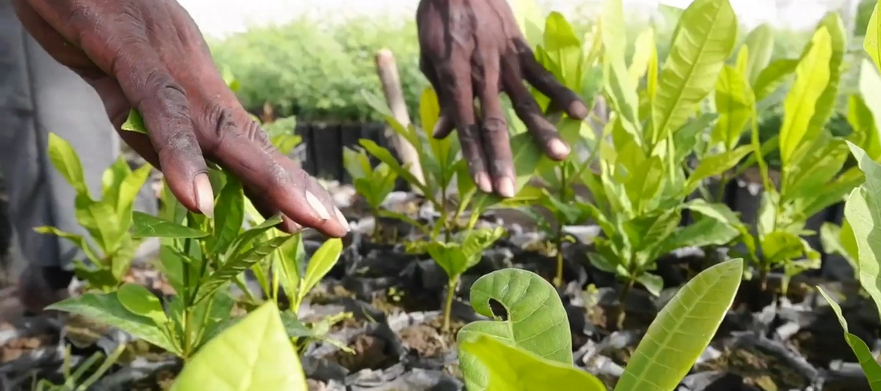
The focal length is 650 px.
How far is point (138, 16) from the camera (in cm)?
41.8
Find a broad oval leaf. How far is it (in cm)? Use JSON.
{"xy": [804, 96], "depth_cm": 61.0}
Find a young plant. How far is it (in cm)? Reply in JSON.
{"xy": [803, 162], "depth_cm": 65.0}
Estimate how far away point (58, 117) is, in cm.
75.3
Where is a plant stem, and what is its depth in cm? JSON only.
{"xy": [449, 301], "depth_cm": 66.2}
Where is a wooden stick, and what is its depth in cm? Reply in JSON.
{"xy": [397, 110], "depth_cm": 119.1}
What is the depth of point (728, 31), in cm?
53.7
